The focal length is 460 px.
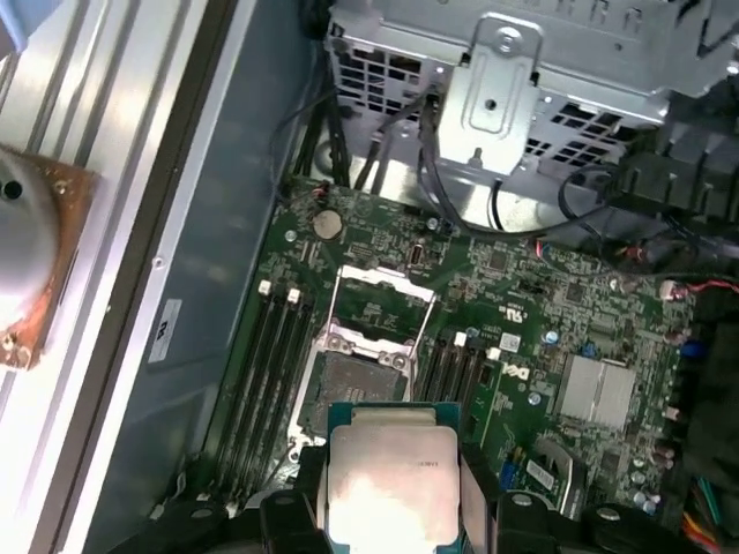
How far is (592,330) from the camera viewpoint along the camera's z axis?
1.047ft

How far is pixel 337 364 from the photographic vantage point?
0.315 metres

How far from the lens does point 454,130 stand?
0.247 meters

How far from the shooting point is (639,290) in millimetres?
321

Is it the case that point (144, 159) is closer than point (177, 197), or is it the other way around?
point (177, 197)

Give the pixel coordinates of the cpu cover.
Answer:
[387,281]

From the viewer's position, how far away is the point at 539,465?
27.2 cm

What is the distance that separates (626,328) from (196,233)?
0.939 ft

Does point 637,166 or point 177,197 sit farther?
point 637,166

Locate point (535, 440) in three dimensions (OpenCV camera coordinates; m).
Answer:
(0.116, 0.109, 0.314)

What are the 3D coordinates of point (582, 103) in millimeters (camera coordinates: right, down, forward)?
(120, -99, 253)

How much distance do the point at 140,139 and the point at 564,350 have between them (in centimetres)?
35.2

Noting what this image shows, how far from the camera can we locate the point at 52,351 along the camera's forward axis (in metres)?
0.339

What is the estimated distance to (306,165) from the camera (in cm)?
34.3

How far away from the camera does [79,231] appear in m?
0.343

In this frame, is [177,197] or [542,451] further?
[542,451]

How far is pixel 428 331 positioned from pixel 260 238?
0.440ft

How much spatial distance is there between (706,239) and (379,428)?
0.750 feet
